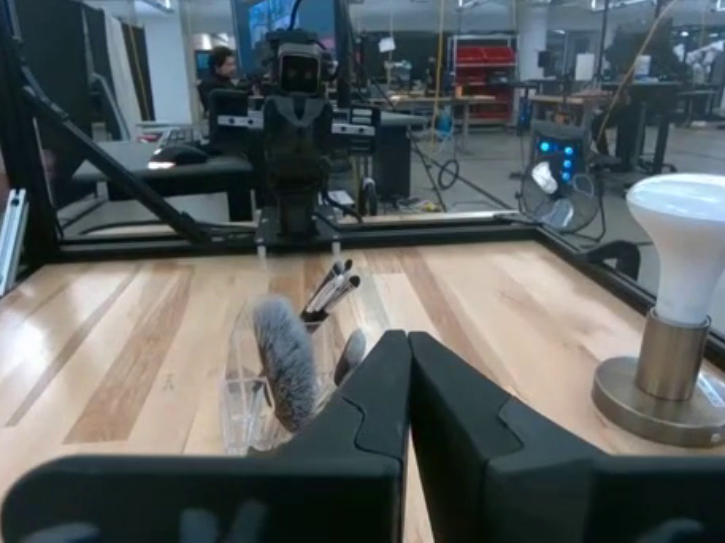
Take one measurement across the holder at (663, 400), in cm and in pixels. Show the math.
Actual size ≈ 8.1 cm
Opposite edges: (658, 440), (680, 326)
Apparent size = √((680 − 658)² + (440 − 326)²) = 116 px
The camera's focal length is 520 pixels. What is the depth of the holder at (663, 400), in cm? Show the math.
Distance from the camera = focal length × actual size / apparent size = 520 × 8.1 / 116 = 36.3 cm
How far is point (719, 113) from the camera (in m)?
4.560
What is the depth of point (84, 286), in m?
0.641
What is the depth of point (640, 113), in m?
4.258
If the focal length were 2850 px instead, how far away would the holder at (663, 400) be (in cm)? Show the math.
Distance from the camera = focal length × actual size / apparent size = 2850 × 8.1 / 116 = 199.0 cm
